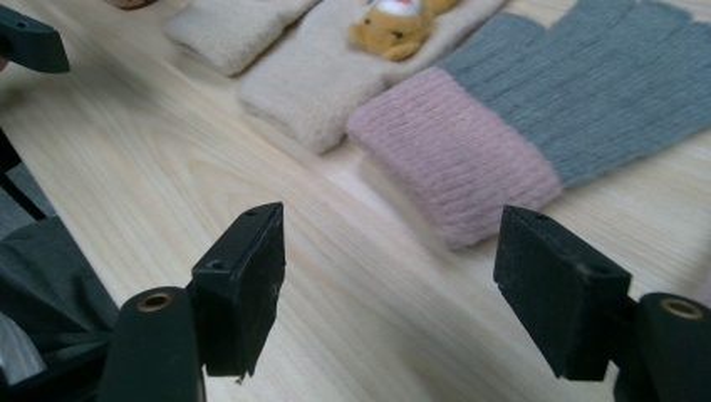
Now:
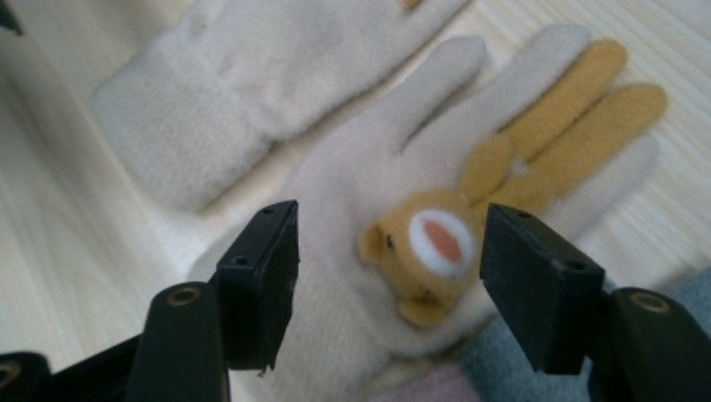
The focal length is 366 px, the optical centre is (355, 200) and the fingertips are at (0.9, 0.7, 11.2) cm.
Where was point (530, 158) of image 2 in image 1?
out of view
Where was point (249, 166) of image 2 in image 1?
[270, 35]
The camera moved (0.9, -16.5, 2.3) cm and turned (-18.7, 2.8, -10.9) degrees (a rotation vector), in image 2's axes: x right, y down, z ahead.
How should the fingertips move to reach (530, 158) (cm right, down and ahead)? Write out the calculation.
In image 1: out of view, so can't triangulate
Depth by eye ~ 14.3 cm
Right of the camera = (x - centre x) * depth / focal length = (530 - 355) * 14.3 / 366 = 6.8 cm
Down from the camera = (y - centre y) * depth / focal length = (158 - 200) * 14.3 / 366 = -1.6 cm
Offset = (right, down, depth) - fingertips = (6.8, -1.6, 14.3) - (0.9, 0.7, 11.2) = (5.9, -2.3, 3.1) cm
Is that point where the fingertips would close? no
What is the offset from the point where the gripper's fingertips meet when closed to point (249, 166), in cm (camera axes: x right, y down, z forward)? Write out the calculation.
In image 1: (270, 35)
Lens distortion: small
Without the rotation = (270, 35) rotated by (18.7, -2.8, 10.9) degrees = (282, -165)
Disparity in y = -165 - 166 = -331 px
Pixels from centre = -165 - 200 = -365 px
Depth = (focal length * move down - pixels from centre * move ahead) / disparity = (366 * (-16.5) - (-365) * 2.3) / (-331) = (-6039 - (-839.5)) / (-331) = -5199.5 / (-331) = 15.7 cm
Right of the camera = (x - centre x) * depth / focal length = (249 - 355) * 15.7 / 366 = -4.5 cm
Down from the camera = (y - centre y) * depth / focal length = (166 - 200) * 15.7 / 366 = -1.5 cm
Offset = (right, down, depth) - fingertips = (-4.5, -1.5, 15.7) - (0.9, 0.7, 11.2) = (-5.4, -2.2, 4.5) cm
Is that point where the fingertips would close? no
